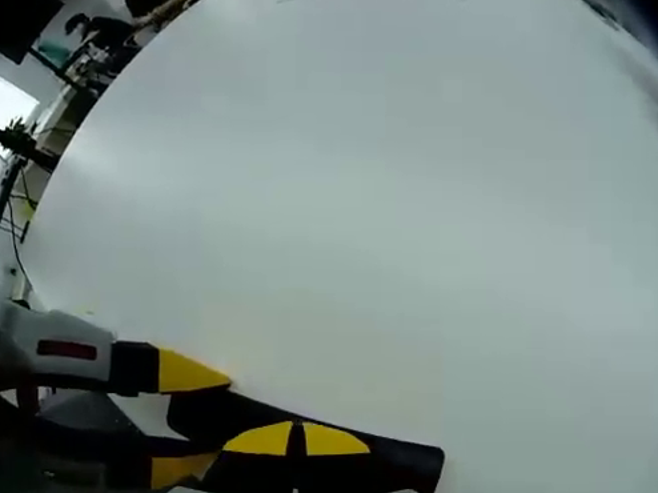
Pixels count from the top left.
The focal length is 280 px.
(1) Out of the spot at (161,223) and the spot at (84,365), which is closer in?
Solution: the spot at (84,365)
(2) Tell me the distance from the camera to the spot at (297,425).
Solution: 3.6 in
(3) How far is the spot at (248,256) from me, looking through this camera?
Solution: 6.4 in
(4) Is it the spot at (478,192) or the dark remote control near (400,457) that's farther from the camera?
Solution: the spot at (478,192)
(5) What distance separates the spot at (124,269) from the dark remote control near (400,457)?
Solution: 9.4 in
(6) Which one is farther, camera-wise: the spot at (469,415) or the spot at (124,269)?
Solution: the spot at (124,269)
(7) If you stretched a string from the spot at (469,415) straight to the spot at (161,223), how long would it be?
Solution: 9.5 in
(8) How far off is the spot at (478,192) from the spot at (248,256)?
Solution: 5.5 in
